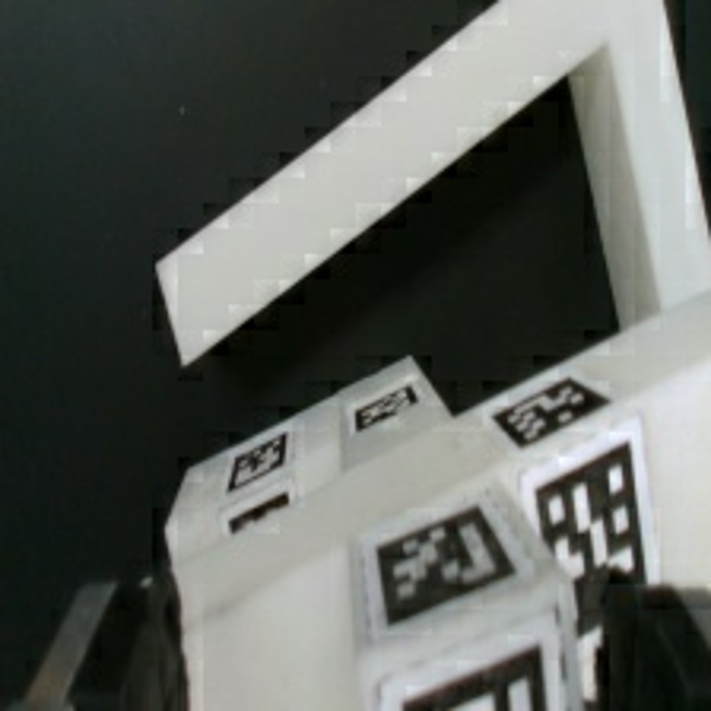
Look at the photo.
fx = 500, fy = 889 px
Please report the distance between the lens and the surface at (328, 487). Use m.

0.120 m.

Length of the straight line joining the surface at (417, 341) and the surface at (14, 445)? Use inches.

6.2 in.

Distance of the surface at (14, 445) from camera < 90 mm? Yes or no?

No.

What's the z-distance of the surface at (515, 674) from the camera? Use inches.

2.7 in.

